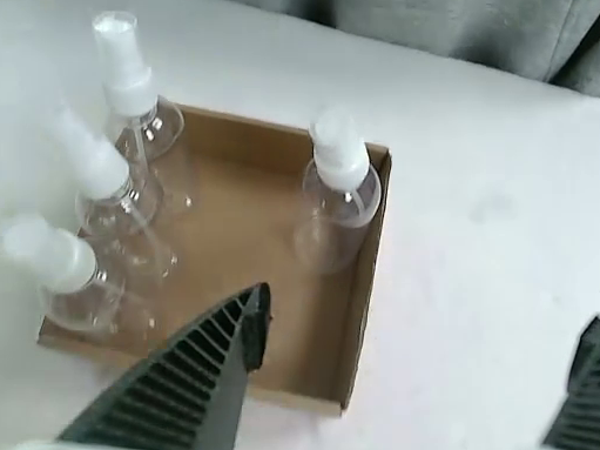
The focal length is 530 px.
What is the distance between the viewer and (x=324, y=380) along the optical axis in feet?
1.04

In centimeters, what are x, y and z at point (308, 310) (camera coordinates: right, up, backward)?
(0.5, -5.3, -33.0)

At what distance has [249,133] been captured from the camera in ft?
1.08

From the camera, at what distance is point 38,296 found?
12.97 inches

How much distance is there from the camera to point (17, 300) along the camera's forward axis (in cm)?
32.6

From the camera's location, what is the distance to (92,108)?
38.0 centimetres

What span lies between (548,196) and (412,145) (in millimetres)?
103

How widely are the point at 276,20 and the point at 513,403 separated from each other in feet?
1.03

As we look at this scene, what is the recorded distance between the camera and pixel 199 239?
342mm

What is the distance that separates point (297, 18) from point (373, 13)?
0.194ft

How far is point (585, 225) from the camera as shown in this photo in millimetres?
373

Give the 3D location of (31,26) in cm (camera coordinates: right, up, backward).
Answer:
(-20.0, 14.8, -39.8)

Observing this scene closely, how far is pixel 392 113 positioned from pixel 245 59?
114mm

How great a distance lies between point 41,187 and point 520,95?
34.9 centimetres

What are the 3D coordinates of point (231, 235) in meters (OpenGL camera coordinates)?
(-0.044, -0.007, -0.346)

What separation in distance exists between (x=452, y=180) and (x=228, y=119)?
0.527 feet

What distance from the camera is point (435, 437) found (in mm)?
309

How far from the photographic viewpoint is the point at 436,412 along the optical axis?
31.5 centimetres
